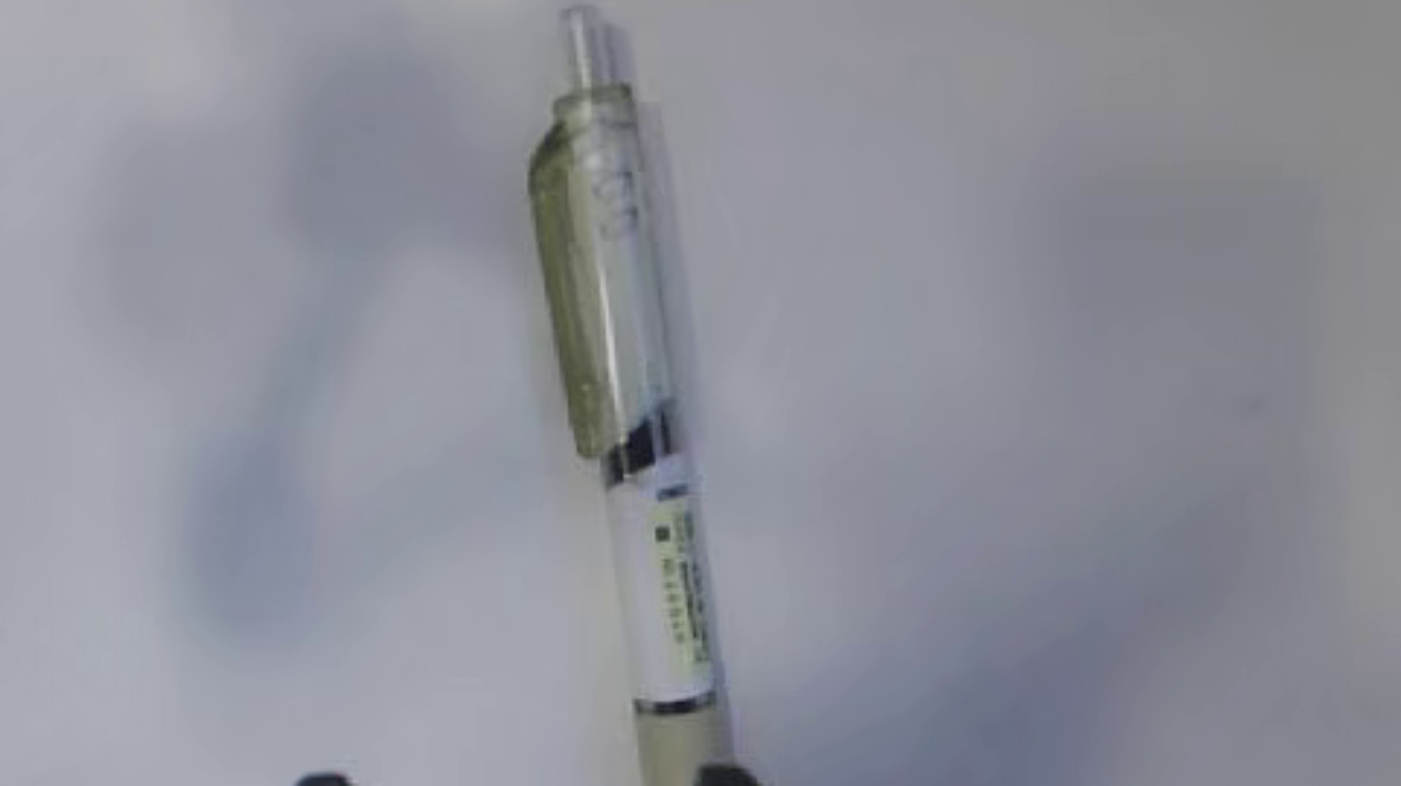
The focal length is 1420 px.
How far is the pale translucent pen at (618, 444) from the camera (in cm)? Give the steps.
Actual size: about 1.5 cm
Endpoints: (576, 451), (680, 434)
Apparent size = sqrt((680 - 576)^2 + (451 - 434)^2) = 105 px
Depth = focal length * actual size / apparent size = 1420 * 1.5 / 105 = 20.3 cm
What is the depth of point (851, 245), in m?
0.199
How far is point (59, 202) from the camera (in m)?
0.209
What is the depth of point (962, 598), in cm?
20.3
